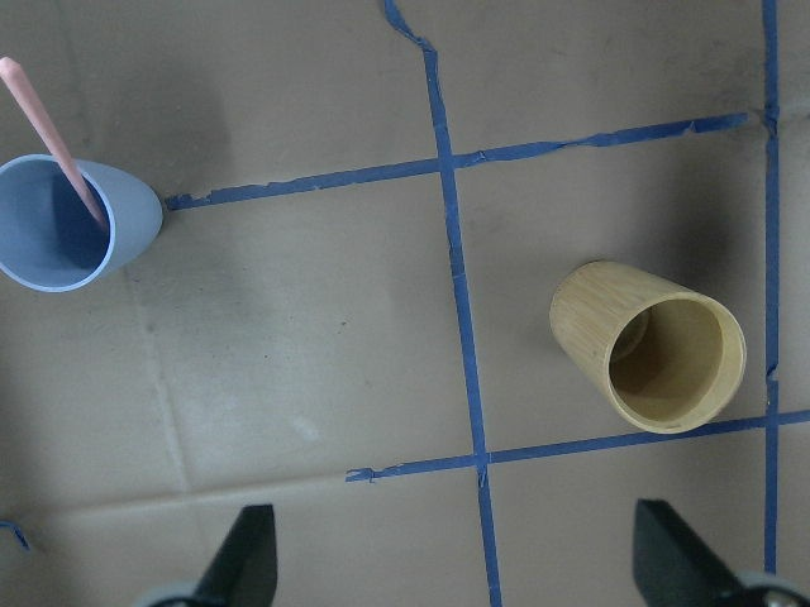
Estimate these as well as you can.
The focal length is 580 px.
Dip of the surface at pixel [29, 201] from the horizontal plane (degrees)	89 deg
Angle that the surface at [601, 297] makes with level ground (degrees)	89 deg
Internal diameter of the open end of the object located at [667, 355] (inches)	3.0 inches
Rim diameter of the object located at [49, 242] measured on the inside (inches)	2.9 inches
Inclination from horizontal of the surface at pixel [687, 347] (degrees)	85 deg
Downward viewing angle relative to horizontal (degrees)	77 deg
